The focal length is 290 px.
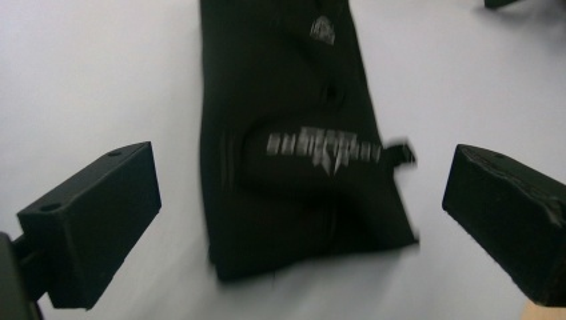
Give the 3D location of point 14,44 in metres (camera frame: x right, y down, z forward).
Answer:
(-0.165, -0.071, 0.176)

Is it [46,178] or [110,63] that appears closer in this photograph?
[46,178]

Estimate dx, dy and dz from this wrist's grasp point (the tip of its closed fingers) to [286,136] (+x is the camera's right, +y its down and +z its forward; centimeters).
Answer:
(-0.3, -0.6, 2.5)

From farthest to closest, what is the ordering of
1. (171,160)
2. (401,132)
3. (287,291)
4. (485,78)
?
(485,78) → (401,132) → (171,160) → (287,291)

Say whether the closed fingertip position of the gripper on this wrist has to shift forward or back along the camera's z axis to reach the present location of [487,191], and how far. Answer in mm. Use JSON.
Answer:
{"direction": "back", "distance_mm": 40}

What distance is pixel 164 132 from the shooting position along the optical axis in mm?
160

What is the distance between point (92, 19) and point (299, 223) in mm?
191

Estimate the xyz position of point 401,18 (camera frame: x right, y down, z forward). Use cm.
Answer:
(8.8, -10.7, 21.6)

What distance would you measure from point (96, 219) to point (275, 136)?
84mm

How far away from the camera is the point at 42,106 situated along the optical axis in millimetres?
160

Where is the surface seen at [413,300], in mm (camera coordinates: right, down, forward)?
(60, 65, 134)

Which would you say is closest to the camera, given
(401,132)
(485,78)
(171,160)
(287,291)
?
(287,291)

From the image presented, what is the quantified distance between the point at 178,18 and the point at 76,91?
0.081 m

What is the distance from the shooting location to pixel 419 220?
0.499 feet

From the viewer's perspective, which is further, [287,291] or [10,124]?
[10,124]

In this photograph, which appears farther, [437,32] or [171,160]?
[437,32]

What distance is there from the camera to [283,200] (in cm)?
13.3

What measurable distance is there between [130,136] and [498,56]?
0.253 metres

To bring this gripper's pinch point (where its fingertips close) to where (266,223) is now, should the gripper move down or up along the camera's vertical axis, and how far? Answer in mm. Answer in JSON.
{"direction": "down", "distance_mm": 33}

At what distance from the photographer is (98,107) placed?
163 mm

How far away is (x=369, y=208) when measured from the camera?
132 mm

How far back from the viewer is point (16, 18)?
185mm

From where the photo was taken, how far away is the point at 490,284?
5.54 inches

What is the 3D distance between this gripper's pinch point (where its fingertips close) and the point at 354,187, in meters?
0.040

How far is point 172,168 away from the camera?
0.152m

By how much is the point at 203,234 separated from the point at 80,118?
0.317ft

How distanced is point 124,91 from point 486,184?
0.180m
